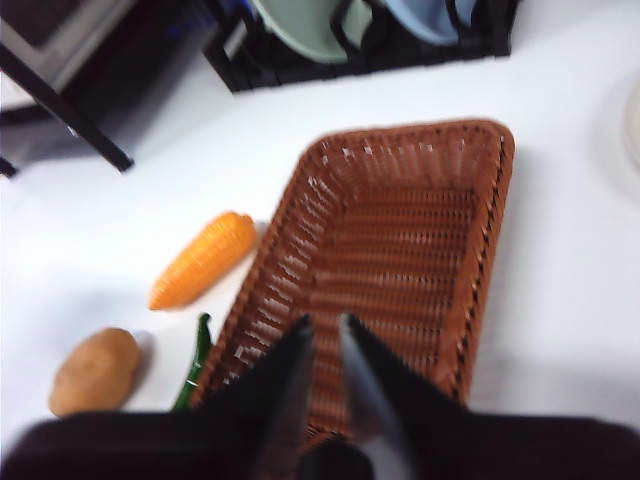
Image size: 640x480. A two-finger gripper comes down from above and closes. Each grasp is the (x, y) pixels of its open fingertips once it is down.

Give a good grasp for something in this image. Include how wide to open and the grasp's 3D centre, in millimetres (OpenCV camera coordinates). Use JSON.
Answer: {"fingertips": [[67, 417], [139, 341]], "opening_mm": 90, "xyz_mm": [-208, 131, 421]}

